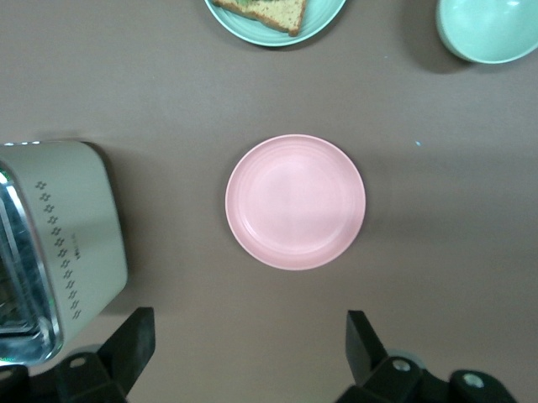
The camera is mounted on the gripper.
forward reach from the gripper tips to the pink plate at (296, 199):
12.8 inches
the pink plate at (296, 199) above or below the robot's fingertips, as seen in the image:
Above
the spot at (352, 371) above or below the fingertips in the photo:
Below
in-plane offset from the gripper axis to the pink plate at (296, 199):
Right: 1.8 inches, then up: 1.7 inches
